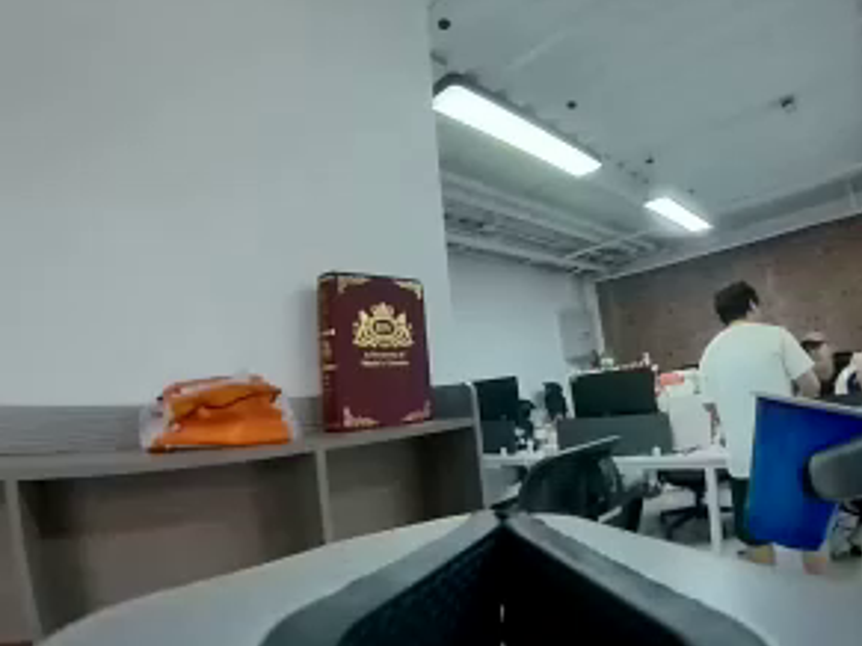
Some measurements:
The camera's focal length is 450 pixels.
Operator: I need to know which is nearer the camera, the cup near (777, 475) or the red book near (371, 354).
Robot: The cup is nearer.
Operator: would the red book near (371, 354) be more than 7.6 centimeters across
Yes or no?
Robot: yes
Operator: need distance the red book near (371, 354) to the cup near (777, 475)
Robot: approx 53.2 centimeters
